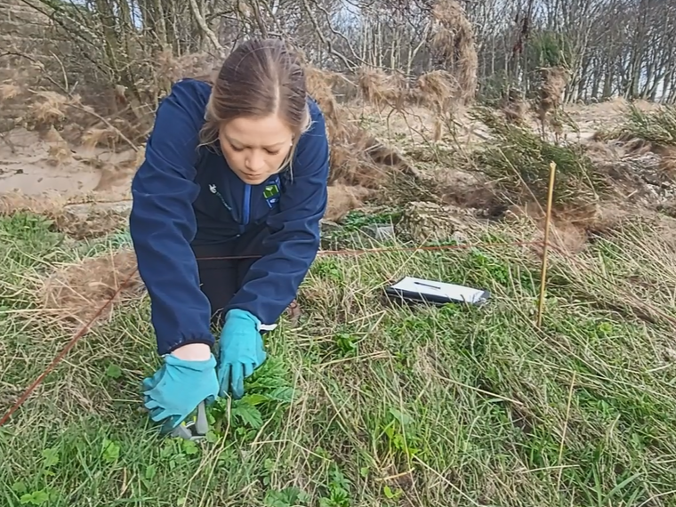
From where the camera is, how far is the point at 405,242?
2582 millimetres

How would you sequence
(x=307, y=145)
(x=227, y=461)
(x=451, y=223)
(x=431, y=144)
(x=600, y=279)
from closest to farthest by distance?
(x=227, y=461), (x=307, y=145), (x=600, y=279), (x=451, y=223), (x=431, y=144)

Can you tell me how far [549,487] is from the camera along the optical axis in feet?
4.25

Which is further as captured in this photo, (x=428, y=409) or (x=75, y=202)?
(x=75, y=202)

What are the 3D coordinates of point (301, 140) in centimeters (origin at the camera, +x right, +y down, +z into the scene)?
(-9, -29, 155)

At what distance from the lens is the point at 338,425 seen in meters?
1.42

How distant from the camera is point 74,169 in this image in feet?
13.7

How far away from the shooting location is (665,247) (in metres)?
2.43

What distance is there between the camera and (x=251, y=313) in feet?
4.87

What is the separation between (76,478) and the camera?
3.97ft

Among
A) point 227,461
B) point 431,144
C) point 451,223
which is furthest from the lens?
point 431,144

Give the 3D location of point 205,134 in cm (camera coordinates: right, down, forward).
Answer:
(-31, -28, 140)

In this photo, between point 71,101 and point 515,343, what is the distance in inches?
126

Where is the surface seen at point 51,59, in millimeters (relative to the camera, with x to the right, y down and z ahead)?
(-2036, -1379, 4242)

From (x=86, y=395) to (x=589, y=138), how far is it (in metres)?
3.13

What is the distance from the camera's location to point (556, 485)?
1.29 meters

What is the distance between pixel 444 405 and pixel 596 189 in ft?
5.66

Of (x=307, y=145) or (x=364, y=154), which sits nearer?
(x=307, y=145)

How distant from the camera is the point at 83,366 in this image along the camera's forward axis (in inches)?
62.2

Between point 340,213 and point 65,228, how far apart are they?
1.35 m

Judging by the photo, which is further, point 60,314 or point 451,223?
point 451,223

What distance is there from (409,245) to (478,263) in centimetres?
36

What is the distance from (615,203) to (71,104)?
10.1 feet
